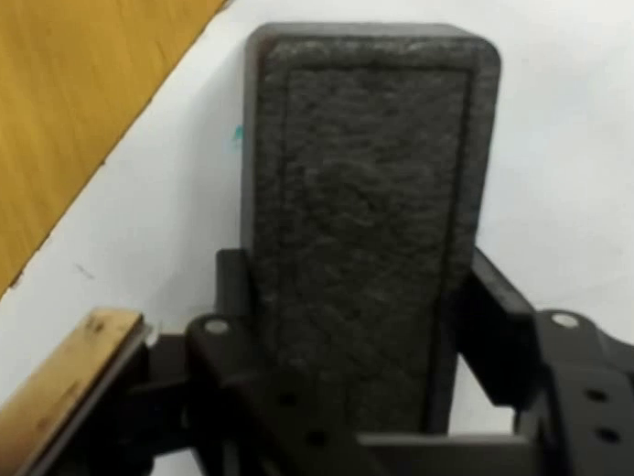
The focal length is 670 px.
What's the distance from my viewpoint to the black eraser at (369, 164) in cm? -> 14.5 centimeters
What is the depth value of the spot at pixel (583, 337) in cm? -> 12.7 centimeters
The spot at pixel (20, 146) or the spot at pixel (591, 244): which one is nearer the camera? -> The spot at pixel (20, 146)
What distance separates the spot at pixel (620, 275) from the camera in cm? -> 19.7 centimeters
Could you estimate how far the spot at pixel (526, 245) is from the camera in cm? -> 19.0 centimeters
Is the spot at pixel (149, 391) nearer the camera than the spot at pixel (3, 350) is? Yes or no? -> Yes
